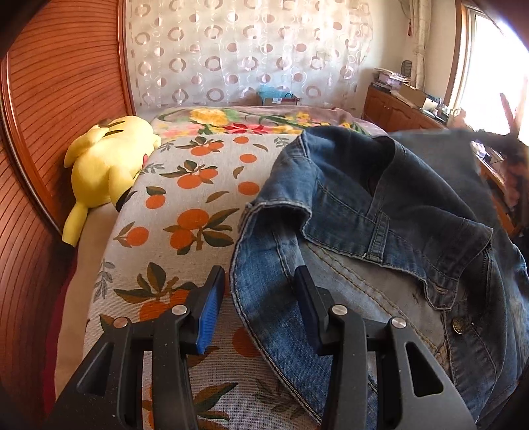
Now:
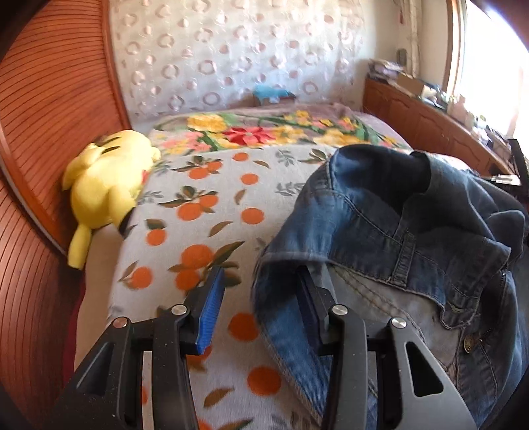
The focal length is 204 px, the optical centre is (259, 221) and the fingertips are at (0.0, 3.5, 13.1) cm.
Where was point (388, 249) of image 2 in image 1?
[362, 227]
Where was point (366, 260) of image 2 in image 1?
[339, 237]
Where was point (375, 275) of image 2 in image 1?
[349, 252]
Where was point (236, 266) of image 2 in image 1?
[230, 229]
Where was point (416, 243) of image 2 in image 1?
[389, 223]
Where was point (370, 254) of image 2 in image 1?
[343, 232]
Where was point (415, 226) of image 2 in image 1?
[388, 207]
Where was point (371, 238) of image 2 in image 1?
[343, 217]
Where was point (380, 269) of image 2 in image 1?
[354, 246]
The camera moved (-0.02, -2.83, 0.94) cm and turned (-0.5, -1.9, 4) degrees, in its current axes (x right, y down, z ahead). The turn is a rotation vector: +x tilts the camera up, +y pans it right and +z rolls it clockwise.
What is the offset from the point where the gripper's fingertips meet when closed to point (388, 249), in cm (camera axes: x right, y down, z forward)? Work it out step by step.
In image 1: (362, 227)
Lens distortion: too large to triangulate
Depth by eye ~ 14.3 cm
Right of the camera ~ 10.7 cm
Down from the camera ~ 2.3 cm
From the fingertips = (right, down, depth) - fingertips = (10.7, 2.3, 14.3) - (0.0, 3.5, 13.1) = (10.7, -1.2, 1.2) cm
Between the fingers? no
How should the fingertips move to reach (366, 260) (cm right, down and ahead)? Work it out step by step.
In image 1: (339, 237)
Lens distortion: too large to triangulate
Depth by eye ~ 14.3 cm
Right of the camera ~ 8.4 cm
Down from the camera ~ 3.0 cm
From the fingertips = (right, down, depth) - fingertips = (8.4, 3.0, 14.3) - (0.0, 3.5, 13.1) = (8.4, -0.5, 1.2) cm
Between the fingers? no
